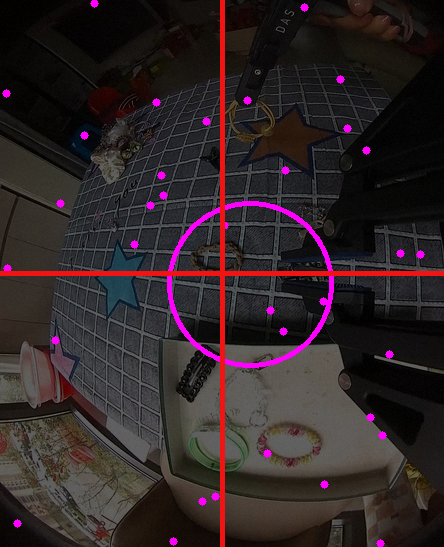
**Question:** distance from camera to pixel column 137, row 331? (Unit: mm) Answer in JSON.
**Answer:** {"value_mm": 279}

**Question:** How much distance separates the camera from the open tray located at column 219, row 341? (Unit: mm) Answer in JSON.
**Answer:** {"value_mm": 214}

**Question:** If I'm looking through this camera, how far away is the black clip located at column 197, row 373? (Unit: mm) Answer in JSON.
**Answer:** {"value_mm": 225}

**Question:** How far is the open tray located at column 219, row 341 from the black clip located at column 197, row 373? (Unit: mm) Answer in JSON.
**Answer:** {"value_mm": 54}

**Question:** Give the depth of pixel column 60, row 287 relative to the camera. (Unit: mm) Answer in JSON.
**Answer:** {"value_mm": 398}

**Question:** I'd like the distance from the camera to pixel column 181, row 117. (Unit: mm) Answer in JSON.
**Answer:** {"value_mm": 348}

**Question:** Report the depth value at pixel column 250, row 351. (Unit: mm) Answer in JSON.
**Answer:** {"value_mm": 218}

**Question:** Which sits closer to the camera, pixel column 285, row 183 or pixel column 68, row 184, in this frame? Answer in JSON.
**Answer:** {"value": "pixel column 285, row 183"}

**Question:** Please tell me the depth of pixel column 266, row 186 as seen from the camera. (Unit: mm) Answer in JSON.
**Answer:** {"value_mm": 250}

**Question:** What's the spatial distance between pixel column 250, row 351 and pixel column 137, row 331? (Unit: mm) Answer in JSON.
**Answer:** {"value_mm": 171}

